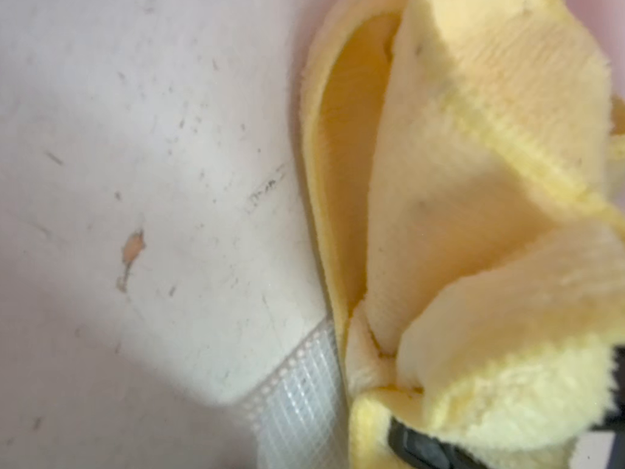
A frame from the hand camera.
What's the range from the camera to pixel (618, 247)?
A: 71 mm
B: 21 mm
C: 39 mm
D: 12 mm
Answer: A
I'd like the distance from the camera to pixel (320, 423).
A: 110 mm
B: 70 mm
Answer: A
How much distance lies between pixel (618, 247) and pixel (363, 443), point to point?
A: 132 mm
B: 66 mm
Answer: B
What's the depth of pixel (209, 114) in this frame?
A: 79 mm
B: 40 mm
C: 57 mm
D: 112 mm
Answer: A
